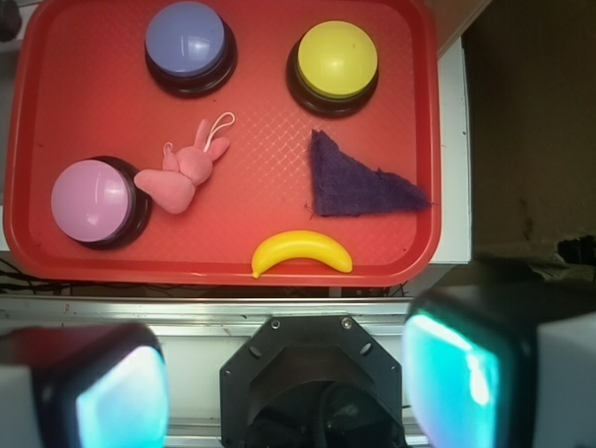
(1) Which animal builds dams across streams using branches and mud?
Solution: The beaver
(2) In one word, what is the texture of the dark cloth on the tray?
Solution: Fuzzy
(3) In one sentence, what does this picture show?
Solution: It shows a view from above of a tray holding a few colourful objects, with a gripper's fingers at the bottom of the frame.
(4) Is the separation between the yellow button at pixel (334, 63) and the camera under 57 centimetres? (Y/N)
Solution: Y
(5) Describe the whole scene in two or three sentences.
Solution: A tray with rounded corners holds three domed buttons, a pink plush rabbit, a toy banana and a folded dark cloth. Below it are a metal rail and a black bracket, and two dark gripper fingers with glowing blue-green patches reach in from the lower corners.
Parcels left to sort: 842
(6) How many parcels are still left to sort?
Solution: There are 842 parcels left to sort.
